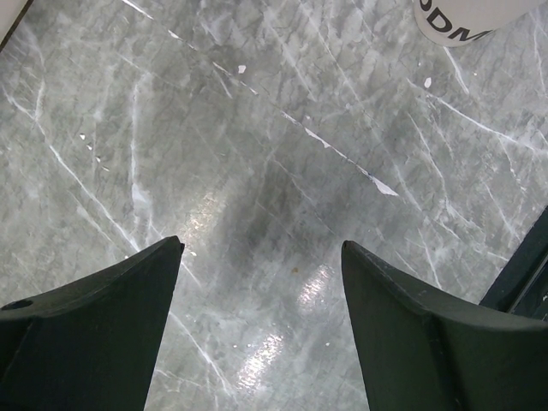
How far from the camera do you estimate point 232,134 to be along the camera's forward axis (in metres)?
0.251

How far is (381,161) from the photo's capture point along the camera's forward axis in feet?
0.837

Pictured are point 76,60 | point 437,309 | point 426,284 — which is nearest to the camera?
point 437,309

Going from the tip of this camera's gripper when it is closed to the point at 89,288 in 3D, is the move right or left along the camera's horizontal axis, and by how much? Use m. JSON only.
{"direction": "left", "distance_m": 0.043}

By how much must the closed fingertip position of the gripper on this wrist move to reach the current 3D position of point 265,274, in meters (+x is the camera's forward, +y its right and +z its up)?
(0.104, 0.000, -0.033)

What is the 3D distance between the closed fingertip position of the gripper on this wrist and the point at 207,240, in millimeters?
111

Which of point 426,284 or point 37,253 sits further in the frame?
point 37,253

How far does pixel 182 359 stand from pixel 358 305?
0.598 ft

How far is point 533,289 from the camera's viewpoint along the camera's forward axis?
0.863 feet

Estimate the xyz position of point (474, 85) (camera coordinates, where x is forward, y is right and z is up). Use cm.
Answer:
(25.7, 15.6, 9.5)

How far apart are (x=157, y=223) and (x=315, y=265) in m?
0.123

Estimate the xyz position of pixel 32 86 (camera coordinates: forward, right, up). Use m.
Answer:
(0.244, -0.177, 0.089)

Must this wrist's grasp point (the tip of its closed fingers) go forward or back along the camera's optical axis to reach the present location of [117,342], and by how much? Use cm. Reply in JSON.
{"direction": "back", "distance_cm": 5.7}

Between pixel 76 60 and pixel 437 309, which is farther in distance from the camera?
pixel 76 60

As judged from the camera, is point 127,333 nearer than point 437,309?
No

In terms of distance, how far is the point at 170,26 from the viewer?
0.812ft

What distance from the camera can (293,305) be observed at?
254 mm

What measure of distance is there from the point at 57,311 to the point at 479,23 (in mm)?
269

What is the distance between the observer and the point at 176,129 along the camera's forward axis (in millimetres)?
249

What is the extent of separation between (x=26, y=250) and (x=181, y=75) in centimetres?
17.3

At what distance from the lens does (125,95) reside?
24.7 cm

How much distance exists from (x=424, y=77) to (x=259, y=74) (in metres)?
0.127

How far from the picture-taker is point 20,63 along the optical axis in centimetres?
24.4

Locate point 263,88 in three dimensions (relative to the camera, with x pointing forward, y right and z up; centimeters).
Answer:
(25.1, -0.7, 8.9)

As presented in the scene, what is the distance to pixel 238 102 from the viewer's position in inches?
9.86

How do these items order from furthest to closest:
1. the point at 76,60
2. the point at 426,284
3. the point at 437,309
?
the point at 76,60, the point at 426,284, the point at 437,309

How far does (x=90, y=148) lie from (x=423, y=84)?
25.6cm
